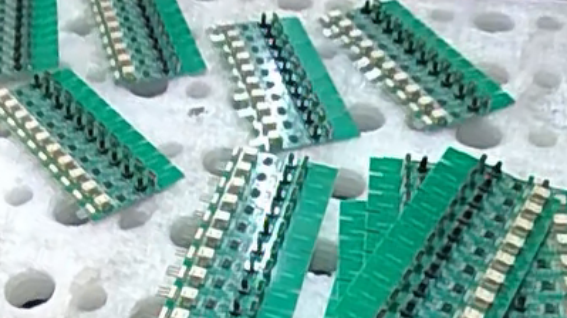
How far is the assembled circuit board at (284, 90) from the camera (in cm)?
51.6
